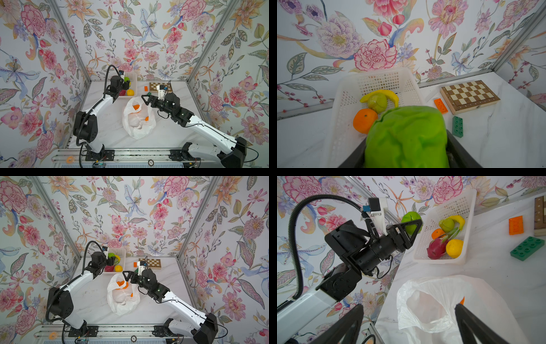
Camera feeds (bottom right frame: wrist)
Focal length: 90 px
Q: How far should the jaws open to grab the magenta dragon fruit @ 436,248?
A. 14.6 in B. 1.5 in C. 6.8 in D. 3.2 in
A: D
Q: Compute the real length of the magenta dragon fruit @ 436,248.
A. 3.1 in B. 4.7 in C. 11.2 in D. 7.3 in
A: B
